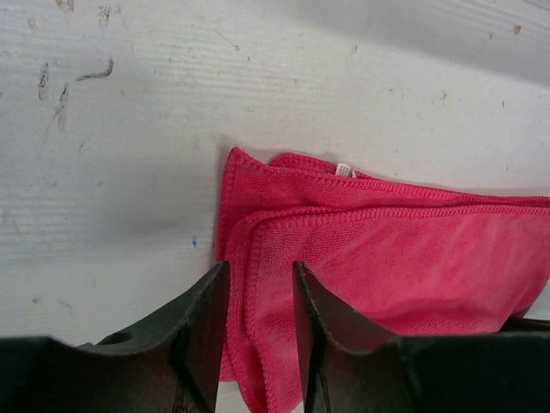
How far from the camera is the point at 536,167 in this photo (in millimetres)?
277

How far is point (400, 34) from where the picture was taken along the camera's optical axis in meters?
0.188

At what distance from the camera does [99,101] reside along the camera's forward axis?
141mm

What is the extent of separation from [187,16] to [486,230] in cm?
24.2

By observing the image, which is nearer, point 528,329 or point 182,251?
point 182,251

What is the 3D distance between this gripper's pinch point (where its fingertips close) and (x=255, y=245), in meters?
0.026

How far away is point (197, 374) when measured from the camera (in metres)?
0.076

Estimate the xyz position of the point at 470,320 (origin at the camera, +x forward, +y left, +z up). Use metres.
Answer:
(0.268, -0.153, -0.090)

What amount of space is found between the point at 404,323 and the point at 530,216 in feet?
0.438

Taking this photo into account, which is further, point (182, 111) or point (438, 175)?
point (438, 175)

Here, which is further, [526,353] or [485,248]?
[485,248]

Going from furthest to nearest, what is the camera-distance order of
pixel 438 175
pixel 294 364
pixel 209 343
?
pixel 438 175, pixel 294 364, pixel 209 343

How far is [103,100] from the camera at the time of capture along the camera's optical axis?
5.59 inches

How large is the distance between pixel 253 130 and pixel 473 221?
0.173 meters

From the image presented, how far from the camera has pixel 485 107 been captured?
0.232m

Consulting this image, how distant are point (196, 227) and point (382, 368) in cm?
15.1

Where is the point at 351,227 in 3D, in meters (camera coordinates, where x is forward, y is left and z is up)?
(0.192, -0.041, -0.010)

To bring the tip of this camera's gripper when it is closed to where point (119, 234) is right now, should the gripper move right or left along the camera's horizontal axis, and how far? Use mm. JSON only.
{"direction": "left", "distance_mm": 70}

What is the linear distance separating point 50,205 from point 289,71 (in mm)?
128

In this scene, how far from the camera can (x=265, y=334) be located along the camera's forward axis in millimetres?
192

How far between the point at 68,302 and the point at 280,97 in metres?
0.147

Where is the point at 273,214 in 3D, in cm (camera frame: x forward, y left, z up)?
(17.4, 0.4, -0.3)

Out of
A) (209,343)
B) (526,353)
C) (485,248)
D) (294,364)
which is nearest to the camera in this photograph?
(526,353)

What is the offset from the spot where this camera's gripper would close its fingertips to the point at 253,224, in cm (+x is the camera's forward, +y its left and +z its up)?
(2.3, 0.6, 1.6)

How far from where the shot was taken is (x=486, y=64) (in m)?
0.220

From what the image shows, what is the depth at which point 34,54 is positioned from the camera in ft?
0.421

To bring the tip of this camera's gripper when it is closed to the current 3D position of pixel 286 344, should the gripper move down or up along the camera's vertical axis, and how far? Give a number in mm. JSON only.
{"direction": "down", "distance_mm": 56}
